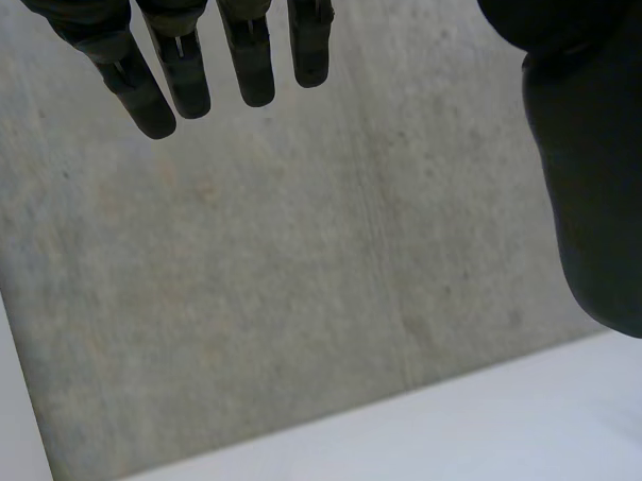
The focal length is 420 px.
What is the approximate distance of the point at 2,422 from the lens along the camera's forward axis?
0.537 meters

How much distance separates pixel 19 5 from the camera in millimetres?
592

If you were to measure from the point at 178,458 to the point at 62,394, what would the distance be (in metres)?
0.198

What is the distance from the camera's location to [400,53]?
678 millimetres

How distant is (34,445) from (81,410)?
67mm

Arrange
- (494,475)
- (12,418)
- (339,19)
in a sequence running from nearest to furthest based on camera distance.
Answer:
(494,475), (12,418), (339,19)

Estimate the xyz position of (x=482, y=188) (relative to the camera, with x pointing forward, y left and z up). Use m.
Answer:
(0.707, -0.274, 0.089)

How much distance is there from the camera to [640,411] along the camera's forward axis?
0.509 metres

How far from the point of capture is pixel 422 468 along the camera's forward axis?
0.498 meters

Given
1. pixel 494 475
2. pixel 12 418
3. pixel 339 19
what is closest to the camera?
pixel 494 475

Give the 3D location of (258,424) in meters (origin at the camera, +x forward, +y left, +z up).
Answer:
(0.661, 0.099, -0.293)

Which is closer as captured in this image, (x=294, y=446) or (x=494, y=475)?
(x=494, y=475)

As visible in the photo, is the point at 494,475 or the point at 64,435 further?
the point at 64,435

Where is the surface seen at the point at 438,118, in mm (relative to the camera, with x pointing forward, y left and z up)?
(692, -195, 203)

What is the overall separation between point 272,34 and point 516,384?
26.14 inches

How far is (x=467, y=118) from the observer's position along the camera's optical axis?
2.294ft

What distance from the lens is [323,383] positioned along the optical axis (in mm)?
676

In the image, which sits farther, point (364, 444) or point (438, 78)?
point (438, 78)

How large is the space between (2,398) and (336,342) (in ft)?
1.528

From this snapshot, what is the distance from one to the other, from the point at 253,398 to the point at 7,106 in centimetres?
56.4

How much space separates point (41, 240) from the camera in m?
0.606

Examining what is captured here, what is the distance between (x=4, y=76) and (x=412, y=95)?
61.0 cm

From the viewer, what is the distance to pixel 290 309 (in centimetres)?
66.4
